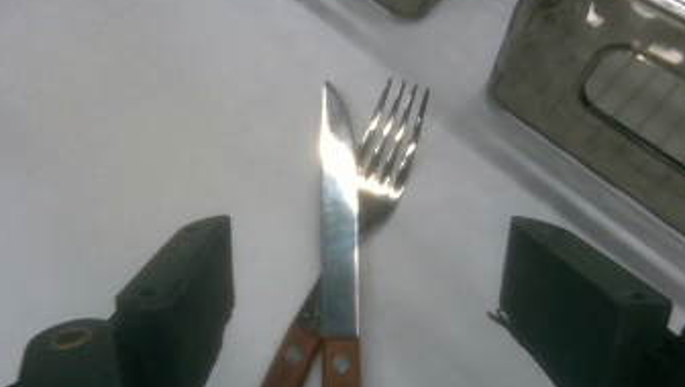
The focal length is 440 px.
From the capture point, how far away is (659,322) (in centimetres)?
6.6

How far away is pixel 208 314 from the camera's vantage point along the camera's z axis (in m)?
0.081

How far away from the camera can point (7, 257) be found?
0.187 m

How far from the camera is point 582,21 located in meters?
0.136

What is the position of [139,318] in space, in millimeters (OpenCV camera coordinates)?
(-30, 19, 64)

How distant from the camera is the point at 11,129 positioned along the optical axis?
0.692 feet

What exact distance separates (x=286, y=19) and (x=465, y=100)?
0.317 ft

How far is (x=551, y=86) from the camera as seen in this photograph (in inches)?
6.50

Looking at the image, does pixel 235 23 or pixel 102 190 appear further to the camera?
pixel 235 23

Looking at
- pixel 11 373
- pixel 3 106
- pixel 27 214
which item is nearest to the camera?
pixel 11 373

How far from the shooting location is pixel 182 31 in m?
0.225

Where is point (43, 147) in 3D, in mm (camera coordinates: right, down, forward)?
(-142, -22, 206)

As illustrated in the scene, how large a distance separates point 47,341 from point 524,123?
0.186 meters

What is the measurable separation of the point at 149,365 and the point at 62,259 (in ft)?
0.496

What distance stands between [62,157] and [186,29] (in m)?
0.087

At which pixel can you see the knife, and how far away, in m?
(339, 235), 0.174 m

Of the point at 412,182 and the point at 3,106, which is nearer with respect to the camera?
the point at 412,182

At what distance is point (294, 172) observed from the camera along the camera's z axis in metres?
0.193

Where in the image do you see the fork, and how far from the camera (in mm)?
[390, 147], 194 mm
